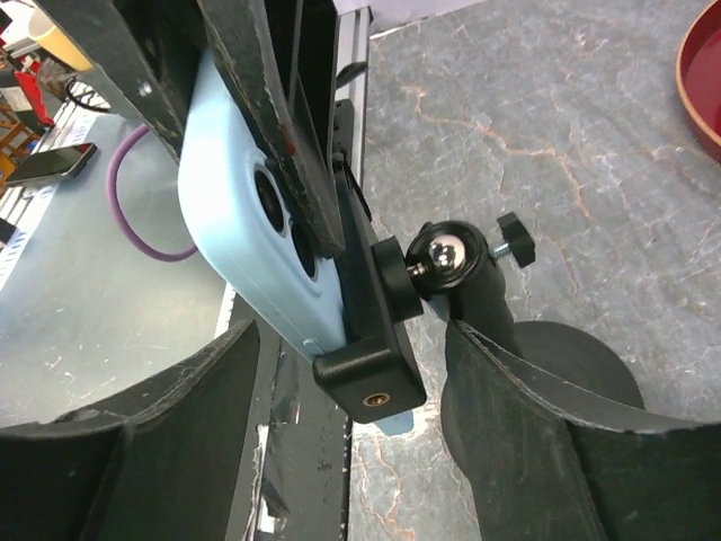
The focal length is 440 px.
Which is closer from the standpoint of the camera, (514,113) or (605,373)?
(605,373)

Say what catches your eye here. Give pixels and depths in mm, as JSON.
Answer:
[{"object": "phone stand", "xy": [443, 257], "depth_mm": 134}]

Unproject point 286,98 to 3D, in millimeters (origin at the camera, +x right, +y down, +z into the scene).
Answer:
(-17, -41, 103)

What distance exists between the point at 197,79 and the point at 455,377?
0.11m

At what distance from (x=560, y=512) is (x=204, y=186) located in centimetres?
8.1

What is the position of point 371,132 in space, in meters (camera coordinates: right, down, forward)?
(0.013, -0.148, 0.467)

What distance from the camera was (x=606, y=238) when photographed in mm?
315

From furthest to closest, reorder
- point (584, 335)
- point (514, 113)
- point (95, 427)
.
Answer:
1. point (514, 113)
2. point (584, 335)
3. point (95, 427)

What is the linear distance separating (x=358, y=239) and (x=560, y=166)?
29.2 centimetres

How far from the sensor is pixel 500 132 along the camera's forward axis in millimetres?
404

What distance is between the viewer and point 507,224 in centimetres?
13.4

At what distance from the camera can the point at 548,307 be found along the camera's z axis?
11.91 inches

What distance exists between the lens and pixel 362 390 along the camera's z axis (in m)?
0.12

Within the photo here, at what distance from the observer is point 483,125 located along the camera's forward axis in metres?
0.42

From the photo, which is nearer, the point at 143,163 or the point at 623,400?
the point at 623,400

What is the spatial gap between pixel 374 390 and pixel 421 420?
7.49 inches

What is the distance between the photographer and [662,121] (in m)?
0.35

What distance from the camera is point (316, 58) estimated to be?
0.13 meters
